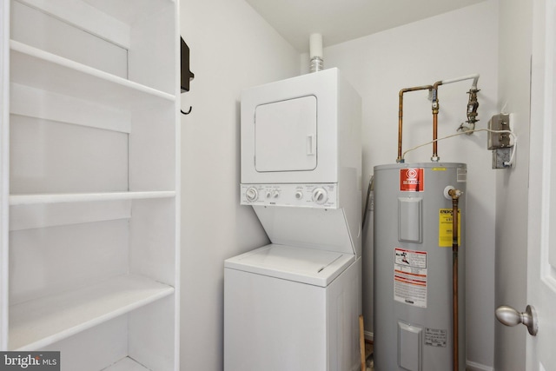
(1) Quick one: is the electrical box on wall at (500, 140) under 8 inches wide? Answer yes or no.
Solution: yes
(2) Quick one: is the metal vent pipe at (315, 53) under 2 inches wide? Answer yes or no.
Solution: no
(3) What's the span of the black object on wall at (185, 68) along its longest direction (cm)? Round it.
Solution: 24 centimetres
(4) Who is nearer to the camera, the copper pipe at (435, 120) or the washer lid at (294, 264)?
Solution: the washer lid
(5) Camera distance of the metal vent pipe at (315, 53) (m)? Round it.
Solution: 2.31 metres
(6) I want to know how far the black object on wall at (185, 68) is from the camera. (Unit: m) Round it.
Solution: 1.46 metres
